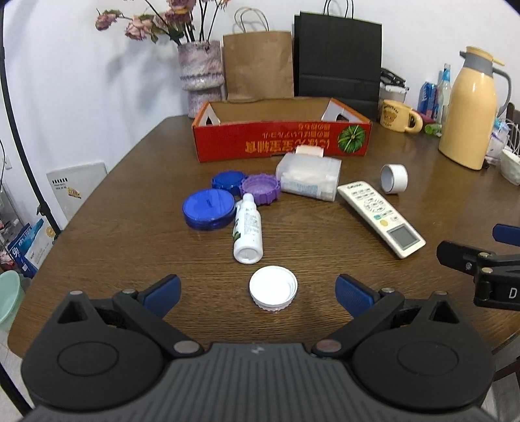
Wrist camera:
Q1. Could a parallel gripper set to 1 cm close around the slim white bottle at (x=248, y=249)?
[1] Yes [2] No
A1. [2] No

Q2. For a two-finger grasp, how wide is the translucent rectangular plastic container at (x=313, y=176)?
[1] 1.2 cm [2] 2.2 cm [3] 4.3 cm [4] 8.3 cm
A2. [4] 8.3 cm

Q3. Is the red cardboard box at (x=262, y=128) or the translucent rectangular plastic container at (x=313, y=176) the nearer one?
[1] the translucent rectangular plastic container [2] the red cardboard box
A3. [1] the translucent rectangular plastic container

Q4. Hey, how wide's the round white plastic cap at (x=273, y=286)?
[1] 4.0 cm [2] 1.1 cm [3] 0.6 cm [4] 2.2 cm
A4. [1] 4.0 cm

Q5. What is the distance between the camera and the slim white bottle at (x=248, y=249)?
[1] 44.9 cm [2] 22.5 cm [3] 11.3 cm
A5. [2] 22.5 cm

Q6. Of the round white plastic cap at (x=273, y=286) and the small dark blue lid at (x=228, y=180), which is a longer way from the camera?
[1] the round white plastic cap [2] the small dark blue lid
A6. [2] the small dark blue lid

